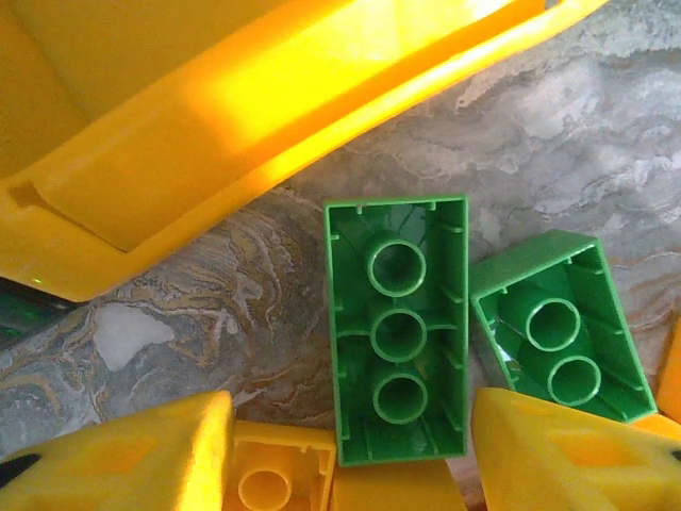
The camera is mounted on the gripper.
From the wrist cam's point of view, where is the green lego at pixel 396,252 relative to the gripper's aim, horizontally and vertically? Reply in plain English.
=> That's 1.1 centimetres right and 2.8 centimetres up.
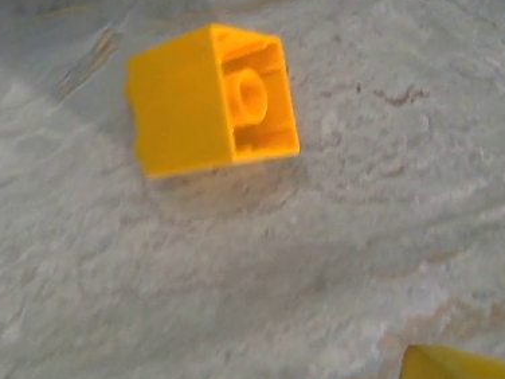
From the wrist cam's point of view, where is the yellow lego at pixel 208,94 relative to the gripper's aim, horizontally and vertically? Reply in plain English.
=> That's 0.5 centimetres right and 3.8 centimetres up.
